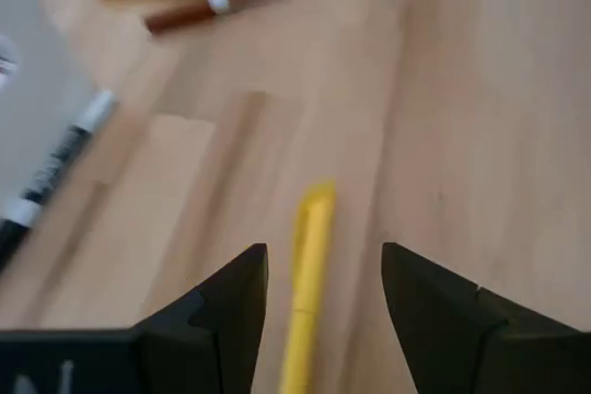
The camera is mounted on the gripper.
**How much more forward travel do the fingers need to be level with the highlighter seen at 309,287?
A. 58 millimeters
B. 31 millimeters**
B

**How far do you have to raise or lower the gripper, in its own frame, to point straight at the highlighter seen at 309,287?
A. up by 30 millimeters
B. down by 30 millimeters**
B

